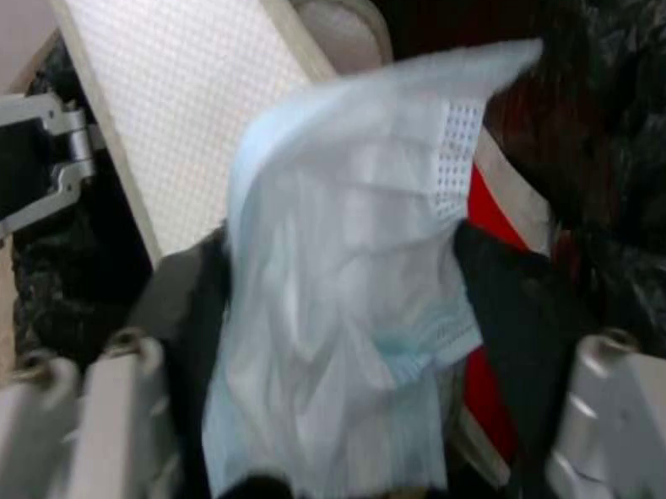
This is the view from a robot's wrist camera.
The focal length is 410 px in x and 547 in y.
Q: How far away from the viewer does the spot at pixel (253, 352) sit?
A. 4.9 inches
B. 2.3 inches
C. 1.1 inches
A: A. 4.9 inches
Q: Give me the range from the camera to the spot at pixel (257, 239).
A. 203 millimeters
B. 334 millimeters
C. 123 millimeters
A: C. 123 millimeters
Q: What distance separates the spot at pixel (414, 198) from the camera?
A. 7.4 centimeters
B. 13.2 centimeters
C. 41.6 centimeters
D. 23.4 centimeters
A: B. 13.2 centimeters
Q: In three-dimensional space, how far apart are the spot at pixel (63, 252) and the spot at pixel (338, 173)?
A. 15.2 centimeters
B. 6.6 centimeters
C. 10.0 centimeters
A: A. 15.2 centimeters
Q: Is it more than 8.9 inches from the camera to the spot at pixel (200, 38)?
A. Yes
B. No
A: B. No
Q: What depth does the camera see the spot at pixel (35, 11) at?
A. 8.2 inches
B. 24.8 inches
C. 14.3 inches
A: B. 24.8 inches
